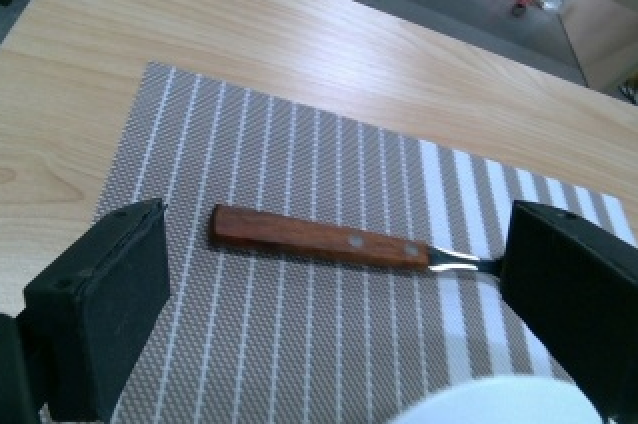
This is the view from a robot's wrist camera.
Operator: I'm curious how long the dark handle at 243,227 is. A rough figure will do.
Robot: 0.10 m
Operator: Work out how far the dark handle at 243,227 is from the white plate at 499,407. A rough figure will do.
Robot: 0.11 m
